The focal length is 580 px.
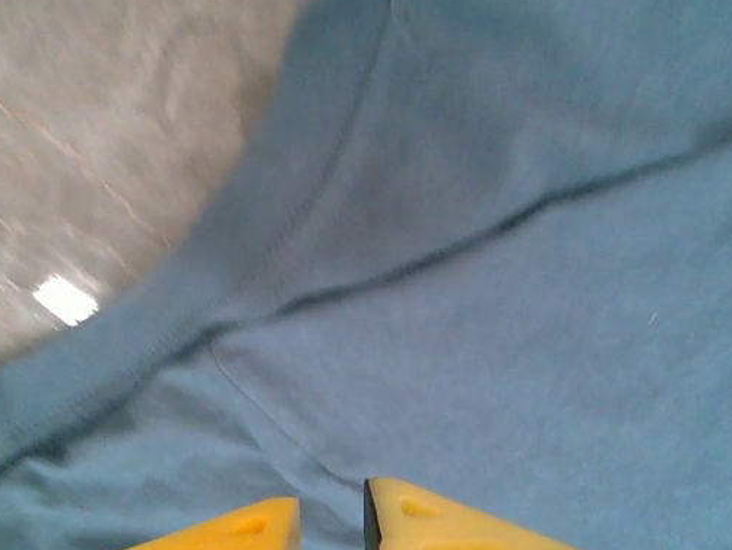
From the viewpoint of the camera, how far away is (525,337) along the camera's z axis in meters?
0.152

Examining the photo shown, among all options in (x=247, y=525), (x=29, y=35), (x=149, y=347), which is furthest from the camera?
(x=149, y=347)

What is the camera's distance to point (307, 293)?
143 millimetres

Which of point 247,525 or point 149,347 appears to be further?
point 149,347

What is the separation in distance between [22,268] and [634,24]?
154mm

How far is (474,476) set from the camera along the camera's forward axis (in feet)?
0.530

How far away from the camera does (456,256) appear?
0.145 meters

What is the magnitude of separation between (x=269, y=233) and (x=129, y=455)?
73 mm

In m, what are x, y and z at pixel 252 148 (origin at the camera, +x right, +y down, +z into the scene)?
(-0.027, -0.029, 0.133)

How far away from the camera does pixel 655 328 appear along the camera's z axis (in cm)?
15.5

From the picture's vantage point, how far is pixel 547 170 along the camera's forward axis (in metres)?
0.142

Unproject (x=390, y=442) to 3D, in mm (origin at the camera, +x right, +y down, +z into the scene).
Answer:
(7, 46, 156)

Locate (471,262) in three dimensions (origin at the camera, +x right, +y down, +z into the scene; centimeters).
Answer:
(2.6, -0.3, 14.5)

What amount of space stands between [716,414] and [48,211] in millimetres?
183

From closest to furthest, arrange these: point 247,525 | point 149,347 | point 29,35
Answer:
point 247,525 → point 29,35 → point 149,347

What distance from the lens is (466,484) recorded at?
16.2cm

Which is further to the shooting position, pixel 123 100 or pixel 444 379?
pixel 444 379

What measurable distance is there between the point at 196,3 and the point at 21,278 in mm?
77

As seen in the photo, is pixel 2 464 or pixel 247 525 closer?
pixel 247 525

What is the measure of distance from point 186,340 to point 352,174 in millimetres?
59

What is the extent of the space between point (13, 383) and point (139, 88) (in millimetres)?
82

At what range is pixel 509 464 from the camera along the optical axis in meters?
0.162

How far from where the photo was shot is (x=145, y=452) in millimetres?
150
